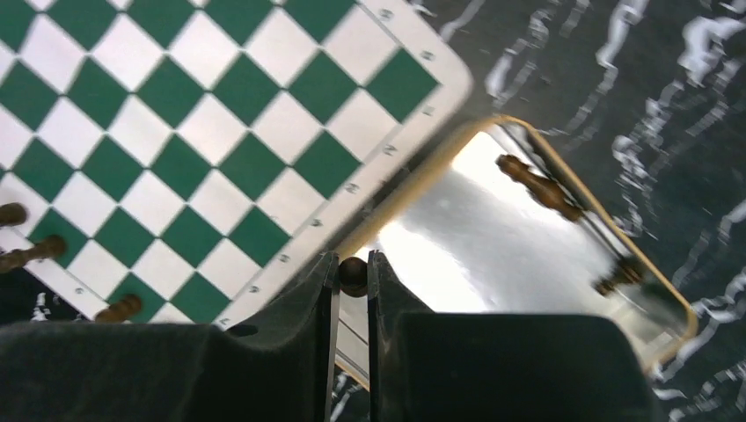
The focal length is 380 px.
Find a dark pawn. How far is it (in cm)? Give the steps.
Location: (353, 267)
Endpoints: (353, 257), (353, 296)
Apparent size = 296 - 257 = 39 px
Physical size ≈ 1.4 cm
Distance = focal length · physical size / apparent size = 380 · 1.4 / 39 = 13.6 cm
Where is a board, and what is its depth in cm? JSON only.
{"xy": [213, 120], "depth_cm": 26.3}
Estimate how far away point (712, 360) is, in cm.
29.1
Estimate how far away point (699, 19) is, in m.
0.238
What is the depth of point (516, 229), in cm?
27.0
